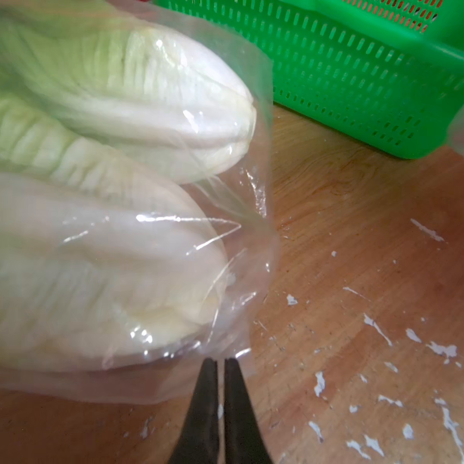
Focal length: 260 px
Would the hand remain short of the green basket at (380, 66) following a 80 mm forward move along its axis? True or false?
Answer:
True
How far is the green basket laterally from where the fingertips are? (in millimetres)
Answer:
right by 115
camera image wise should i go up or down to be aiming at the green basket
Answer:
up
